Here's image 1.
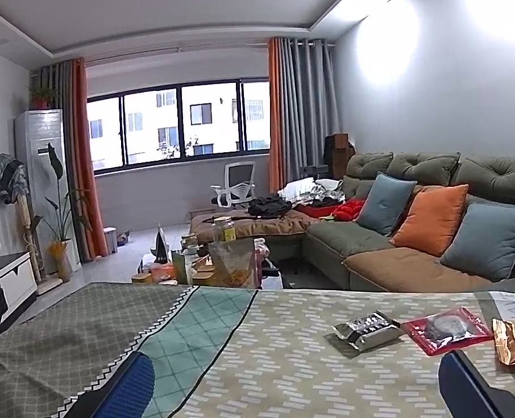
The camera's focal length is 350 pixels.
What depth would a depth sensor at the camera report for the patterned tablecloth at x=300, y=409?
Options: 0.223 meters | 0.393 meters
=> 0.223 meters
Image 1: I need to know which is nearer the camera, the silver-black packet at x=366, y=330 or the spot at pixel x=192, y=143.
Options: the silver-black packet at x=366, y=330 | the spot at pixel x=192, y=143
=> the silver-black packet at x=366, y=330
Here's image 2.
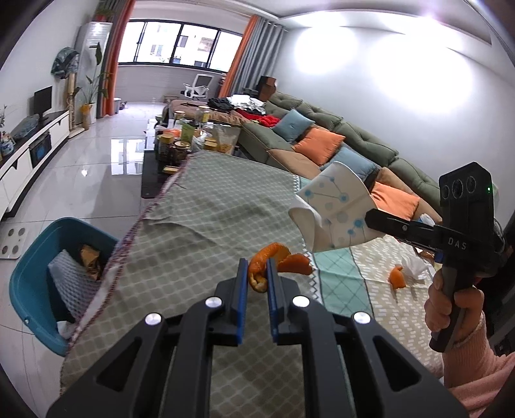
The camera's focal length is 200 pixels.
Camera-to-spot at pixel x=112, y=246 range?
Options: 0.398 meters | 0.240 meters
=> 0.240 meters
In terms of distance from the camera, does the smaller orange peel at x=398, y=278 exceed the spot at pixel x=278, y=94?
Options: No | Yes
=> No
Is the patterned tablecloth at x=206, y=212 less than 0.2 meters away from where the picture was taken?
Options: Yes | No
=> No
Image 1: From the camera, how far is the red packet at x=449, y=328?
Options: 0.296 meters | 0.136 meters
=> 0.296 meters
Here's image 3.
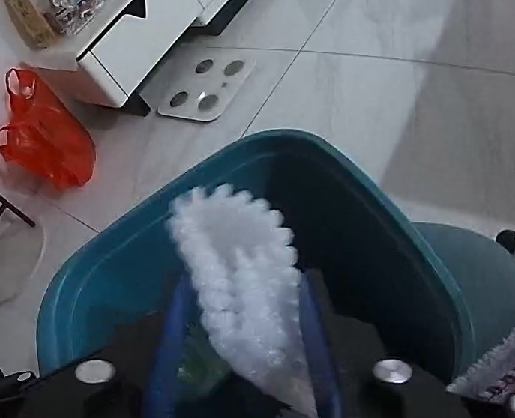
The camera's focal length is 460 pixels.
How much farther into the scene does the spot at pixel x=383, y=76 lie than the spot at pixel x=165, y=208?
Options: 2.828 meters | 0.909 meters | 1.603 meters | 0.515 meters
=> 0.909 meters
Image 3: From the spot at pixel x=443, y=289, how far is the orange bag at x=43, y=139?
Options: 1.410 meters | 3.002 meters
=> 1.410 meters
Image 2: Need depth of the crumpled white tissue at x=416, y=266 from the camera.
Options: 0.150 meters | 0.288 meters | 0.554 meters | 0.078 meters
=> 0.288 meters
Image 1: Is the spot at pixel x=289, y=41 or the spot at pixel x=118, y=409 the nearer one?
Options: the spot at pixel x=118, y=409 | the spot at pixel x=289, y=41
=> the spot at pixel x=118, y=409
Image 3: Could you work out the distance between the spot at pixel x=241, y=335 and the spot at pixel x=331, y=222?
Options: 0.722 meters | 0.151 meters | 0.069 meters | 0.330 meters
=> 0.151 meters
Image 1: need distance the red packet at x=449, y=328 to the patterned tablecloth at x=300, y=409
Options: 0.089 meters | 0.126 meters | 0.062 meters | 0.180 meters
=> 0.180 meters
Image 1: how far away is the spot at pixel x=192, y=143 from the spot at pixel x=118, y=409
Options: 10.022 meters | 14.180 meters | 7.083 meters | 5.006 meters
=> 5.006 meters
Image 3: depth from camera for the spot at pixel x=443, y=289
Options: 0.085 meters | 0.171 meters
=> 0.171 meters
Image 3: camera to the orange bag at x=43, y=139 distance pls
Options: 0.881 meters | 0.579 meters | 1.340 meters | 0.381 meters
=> 1.340 meters
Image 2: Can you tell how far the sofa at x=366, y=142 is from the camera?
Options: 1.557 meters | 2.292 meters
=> 1.557 meters
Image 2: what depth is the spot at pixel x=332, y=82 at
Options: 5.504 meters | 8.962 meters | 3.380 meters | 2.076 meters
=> 2.076 meters
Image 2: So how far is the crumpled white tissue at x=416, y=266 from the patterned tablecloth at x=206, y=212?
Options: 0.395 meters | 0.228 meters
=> 0.395 meters
